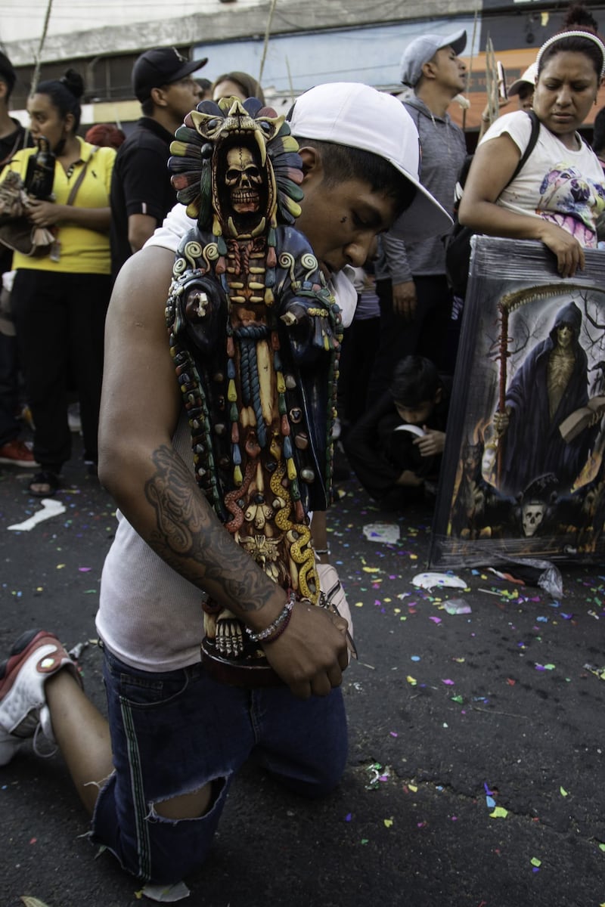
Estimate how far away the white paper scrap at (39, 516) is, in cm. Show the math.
Endpoints: (8, 530), (61, 502)
Physical size ≈ 32.2 cm
Apparent size = √((61 - 8)² + (530 - 502)²) = 60 px
Focal length ≈ 710 px
Depth = focal length × physical size / apparent size = 710 × 32.2 / 60 = 381.0 cm
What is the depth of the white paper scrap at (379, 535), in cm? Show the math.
Endpoints: (362, 532), (400, 535)
Physical size ≈ 19.2 cm
Apparent size = √((400 - 362)² + (535 - 532)²) = 38 px
Depth = focal length × physical size / apparent size = 710 × 19.2 / 38 = 358.7 cm
